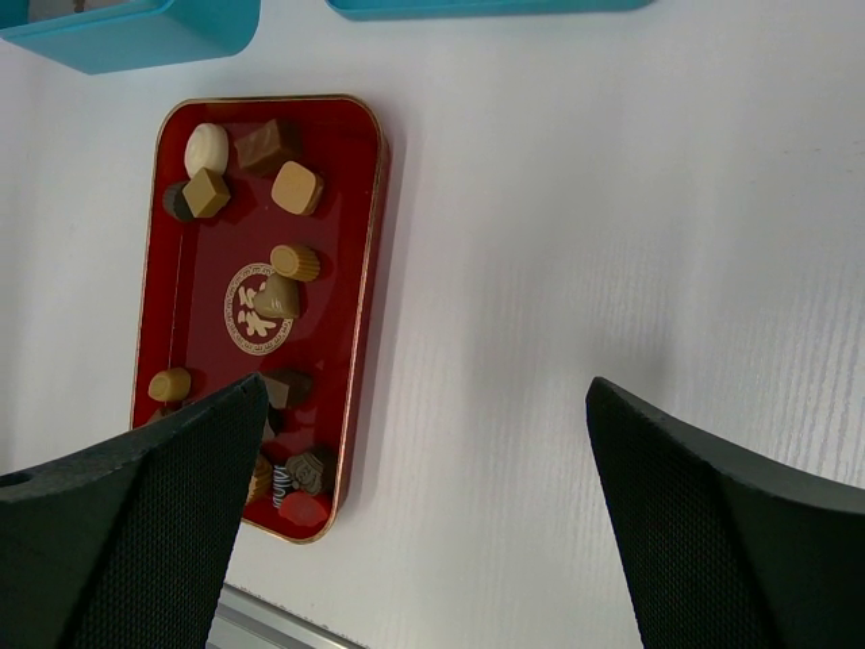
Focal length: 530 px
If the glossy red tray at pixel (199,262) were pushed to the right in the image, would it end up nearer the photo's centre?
yes
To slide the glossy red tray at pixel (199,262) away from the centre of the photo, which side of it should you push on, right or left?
right
